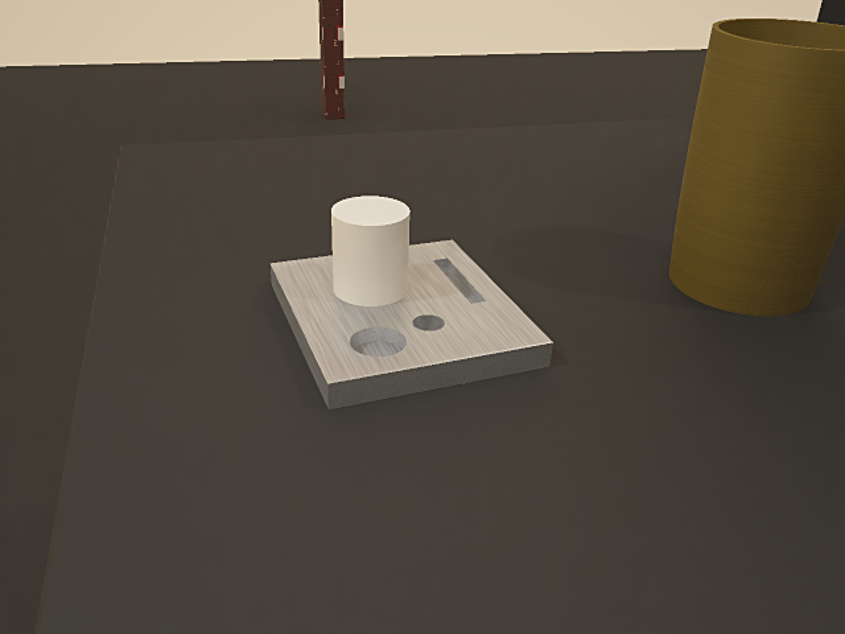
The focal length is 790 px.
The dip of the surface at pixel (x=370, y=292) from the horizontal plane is 90 degrees.
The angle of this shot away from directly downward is 60 degrees.
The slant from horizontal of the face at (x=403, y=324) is 1 degree.
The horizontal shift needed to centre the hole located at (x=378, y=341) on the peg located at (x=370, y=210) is 0.057 m.
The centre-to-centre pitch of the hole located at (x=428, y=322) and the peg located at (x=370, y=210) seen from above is 0.048 m.
